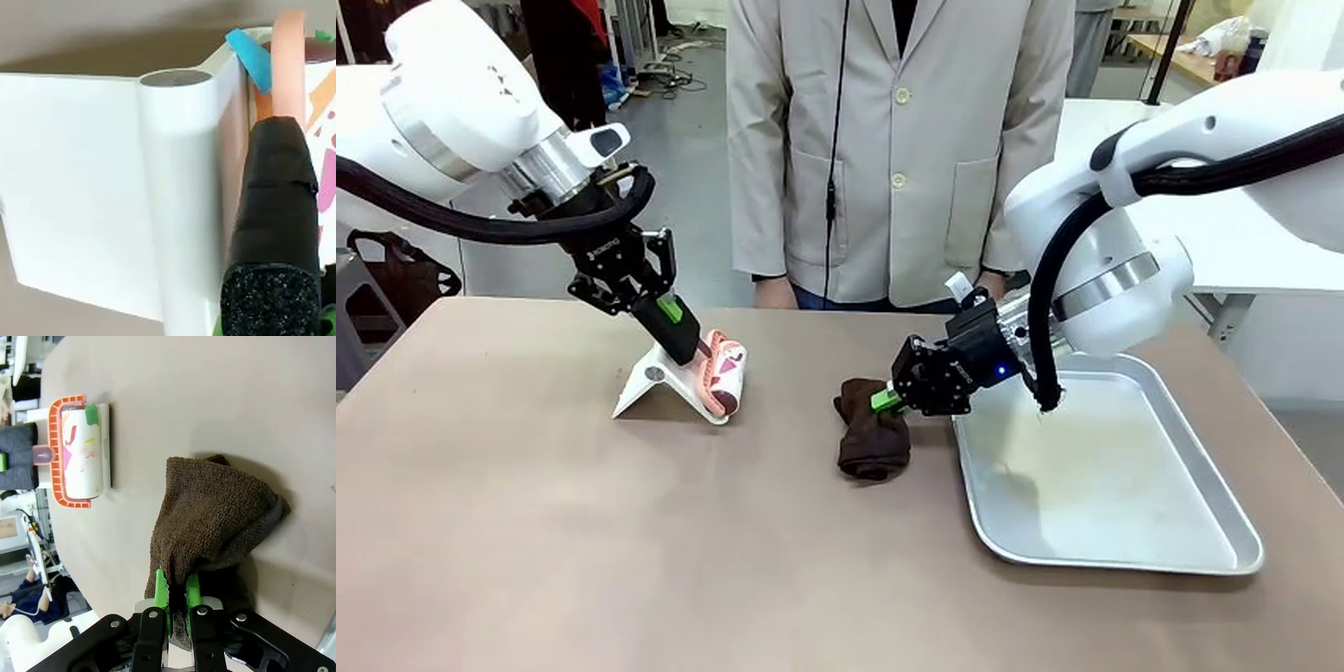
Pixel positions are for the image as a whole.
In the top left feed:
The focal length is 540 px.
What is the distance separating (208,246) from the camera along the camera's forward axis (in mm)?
179

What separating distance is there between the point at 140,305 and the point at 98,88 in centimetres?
9.0

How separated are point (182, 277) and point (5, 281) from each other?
0.114 metres

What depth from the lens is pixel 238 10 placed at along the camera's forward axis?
250mm

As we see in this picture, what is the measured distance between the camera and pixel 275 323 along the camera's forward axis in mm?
98

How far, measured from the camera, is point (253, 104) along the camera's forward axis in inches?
7.33

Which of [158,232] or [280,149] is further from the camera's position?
[158,232]

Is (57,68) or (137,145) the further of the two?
(57,68)

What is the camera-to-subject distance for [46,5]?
219 millimetres

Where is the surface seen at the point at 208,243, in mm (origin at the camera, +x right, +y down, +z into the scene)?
(13, 25, 178)

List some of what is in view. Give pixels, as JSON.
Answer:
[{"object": "patterned roll", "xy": [317, 141]}]

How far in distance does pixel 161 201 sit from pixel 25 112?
0.071 meters

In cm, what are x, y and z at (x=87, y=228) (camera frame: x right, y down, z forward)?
(-3.3, 2.4, 21.4)

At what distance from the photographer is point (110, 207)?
20.2 centimetres

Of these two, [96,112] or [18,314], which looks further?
[18,314]

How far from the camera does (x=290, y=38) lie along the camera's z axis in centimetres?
17.0

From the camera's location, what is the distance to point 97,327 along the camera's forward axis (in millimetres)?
284
